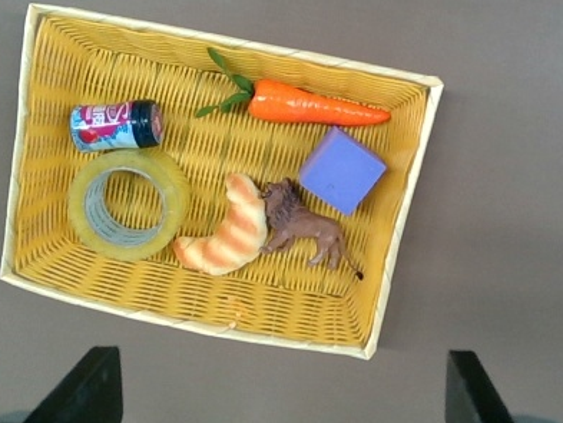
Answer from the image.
What is the distance between the camera and the yellow basket at x=222, y=45? Measure in inches. Leave out the unit.
20.0

how much further back is the spot at x=12, y=324 compared to the spot at x=142, y=66
Measure in inches. Leave out the unit.
3.6

How far does the camera sit from the spot at x=9, y=148? Measure in inches. Leave out the unit.
24.2

So how far away from us is the spot at x=267, y=238 in this picture? Measure in inches. Leave out the unit.
23.4

